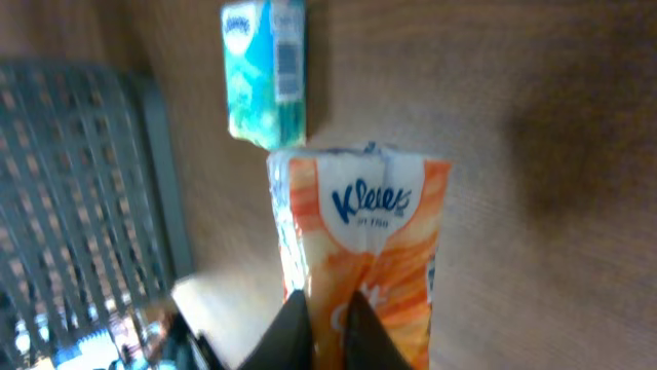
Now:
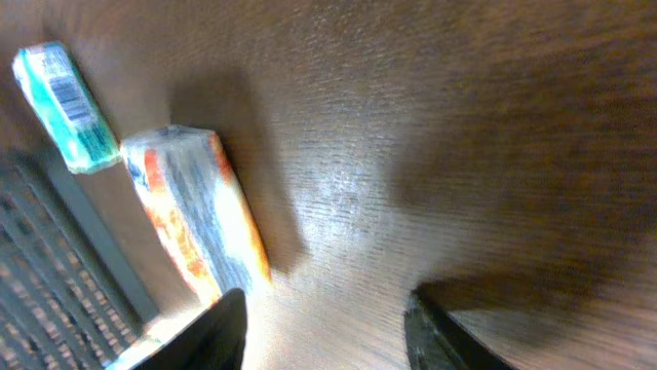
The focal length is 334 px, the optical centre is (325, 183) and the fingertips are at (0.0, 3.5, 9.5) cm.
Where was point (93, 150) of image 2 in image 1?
[286, 129]
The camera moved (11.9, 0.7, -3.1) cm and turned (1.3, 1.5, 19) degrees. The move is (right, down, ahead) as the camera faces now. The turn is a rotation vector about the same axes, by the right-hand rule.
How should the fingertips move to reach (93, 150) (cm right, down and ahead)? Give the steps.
In image 1: (286, 129)
Lens distortion: small
Corrected for the turn = (286, 129) rotated by (-1.3, -1.5, -19) degrees = (263, 153)
Disparity in x = 263 − 93 = 170 px
Pixels from centre = 263 − 325 = -62 px
Depth = (focal length × move right − pixels from centre × move ahead) ÷ disparity = (334 × 11.9 − (-62) × (-3.1)) ÷ 170 = (3974.6 − 192.2) ÷ 170 = 3782.4 ÷ 170 = 22.2 cm
Right of the camera ≈ -15.6 cm
Down from the camera ≈ -2.2 cm
Offset = (right, down, depth) − fingertips = (-15.6, -2.2, 22.2) − (0.0, 3.5, 9.5) = (-15.6, -5.7, 12.7) cm
Would closing now pinch that exact spot? no
